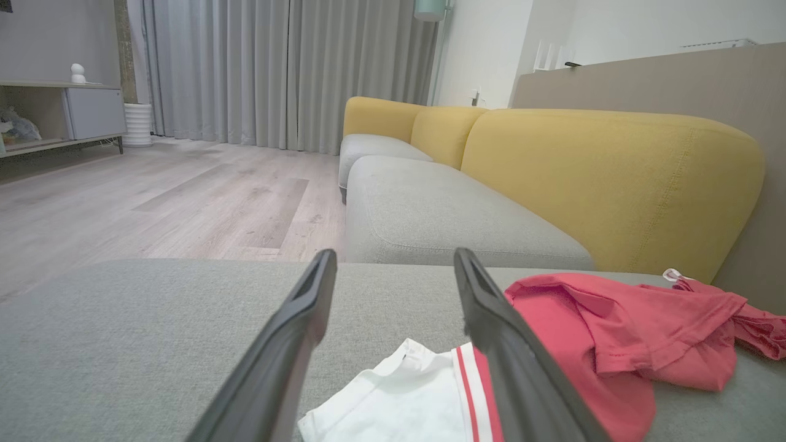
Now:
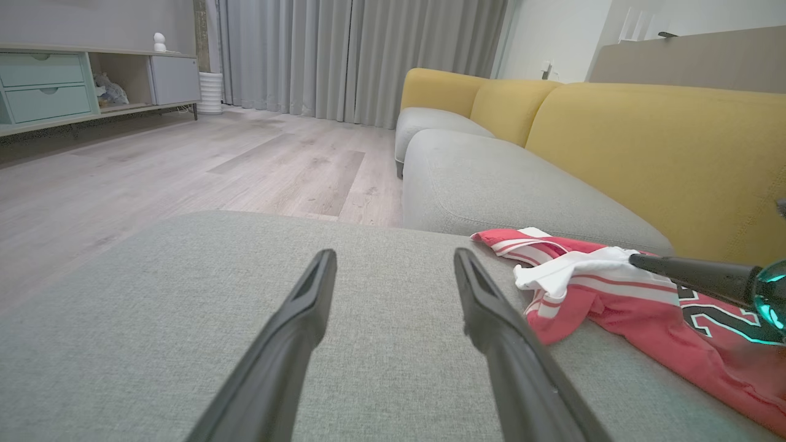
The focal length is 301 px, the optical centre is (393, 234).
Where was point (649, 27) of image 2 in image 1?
[559, 58]
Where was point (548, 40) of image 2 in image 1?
[474, 70]
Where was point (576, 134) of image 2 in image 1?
[502, 156]
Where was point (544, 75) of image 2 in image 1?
[473, 101]
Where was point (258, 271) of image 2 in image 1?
[156, 329]
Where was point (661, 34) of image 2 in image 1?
[567, 64]
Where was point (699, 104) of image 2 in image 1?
[599, 125]
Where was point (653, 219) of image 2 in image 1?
[572, 230]
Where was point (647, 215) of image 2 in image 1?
[567, 226]
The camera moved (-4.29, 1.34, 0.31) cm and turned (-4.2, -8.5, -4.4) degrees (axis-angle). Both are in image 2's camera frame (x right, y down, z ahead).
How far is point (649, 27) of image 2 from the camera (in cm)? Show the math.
In image 1: (559, 58)
Lens distortion: too large to triangulate
Depth ≈ 142.9 cm
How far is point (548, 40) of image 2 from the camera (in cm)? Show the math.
In image 1: (474, 70)
Lens distortion: small
With the camera's turn undone = (474, 70) rotated by (4.2, 8.5, 4.4) degrees = (544, 39)
Parallax in x = 544 − 548 = -4 px, too small to triangulate
Depth ≈ 203.3 cm
